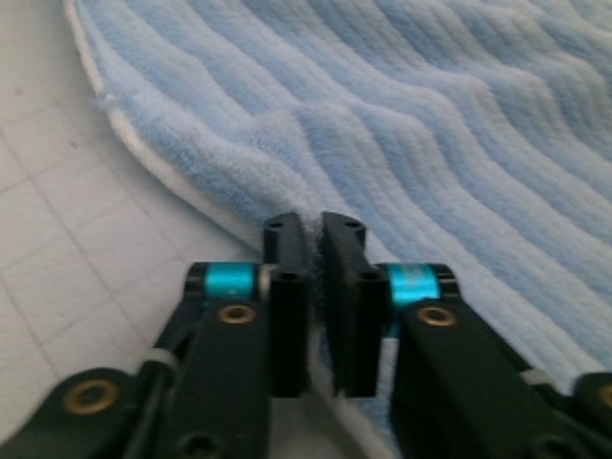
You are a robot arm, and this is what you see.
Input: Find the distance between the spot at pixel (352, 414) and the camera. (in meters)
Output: 0.085 m
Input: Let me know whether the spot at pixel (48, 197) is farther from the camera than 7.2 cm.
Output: yep
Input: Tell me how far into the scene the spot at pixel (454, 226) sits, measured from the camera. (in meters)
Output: 0.119 m
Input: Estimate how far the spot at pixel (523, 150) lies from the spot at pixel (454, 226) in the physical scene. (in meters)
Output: 0.053 m
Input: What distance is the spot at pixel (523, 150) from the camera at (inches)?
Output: 5.9 in
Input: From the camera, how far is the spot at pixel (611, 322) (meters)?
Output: 0.106 m
